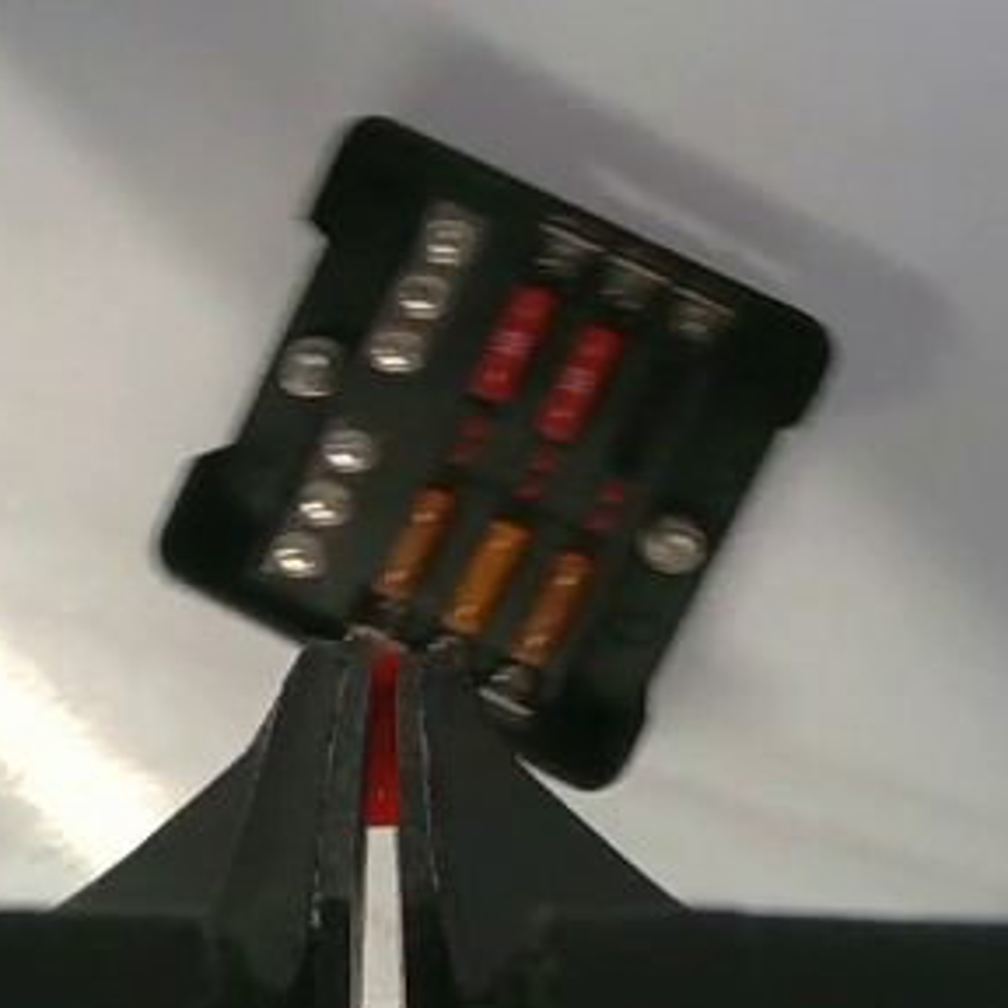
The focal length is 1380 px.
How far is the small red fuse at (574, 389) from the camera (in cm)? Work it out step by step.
True span: about 2.0 cm
Edges: (549, 440), (606, 327)
Span in the image = sqrt((606 - 549)^2 + (440 - 327)^2) = 127 px
Depth = focal length * true span / span in the image = 1380 * 2.0 / 127 = 21.7 cm
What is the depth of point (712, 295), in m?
0.220
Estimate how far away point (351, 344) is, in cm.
23.9
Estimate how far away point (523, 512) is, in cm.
22.9
